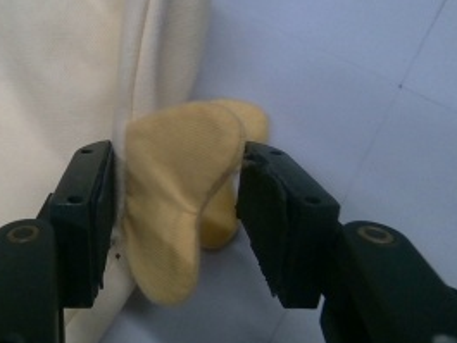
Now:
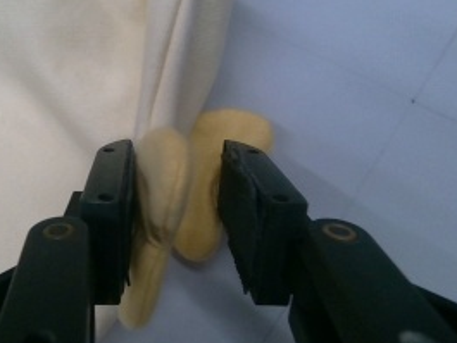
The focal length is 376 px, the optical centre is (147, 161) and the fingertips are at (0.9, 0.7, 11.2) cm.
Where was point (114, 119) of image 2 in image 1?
[96, 116]
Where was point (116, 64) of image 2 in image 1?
[101, 56]
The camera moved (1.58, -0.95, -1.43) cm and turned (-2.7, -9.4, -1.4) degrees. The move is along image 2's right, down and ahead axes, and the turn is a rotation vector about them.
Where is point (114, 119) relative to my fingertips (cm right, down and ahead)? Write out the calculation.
Match in image 1: (96, 116)
Lens distortion: small
Without the rotation = (96, 116) rotated by (2.7, 9.4, 1.4) degrees = (159, 98)
Disparity in x = 159 - 114 = 45 px
Pixels from centre = 159 - 147 = 12 px
Depth = (focal length * move right - pixels from centre * move ahead) / disparity = (376 * 1.58 - 12 * (-1.43)) / 45 = (594.08 - (-17.16)) / 45 = 611.24 / 45 = 13.6 cm
Right of the camera = (x - centre x) * depth / focal length = (114 - 147) * 13.6 / 376 = -1.2 cm
Down from the camera = (y - centre y) * depth / focal length = (119 - 161) * 13.6 / 376 = -1.5 cm
Offset = (right, down, depth) - fingertips = (-1.2, -1.5, 13.6) - (0.9, 0.7, 11.2) = (-2.1, -2.2, 2.4) cm
If I closed now, would that point be between the fingertips? no
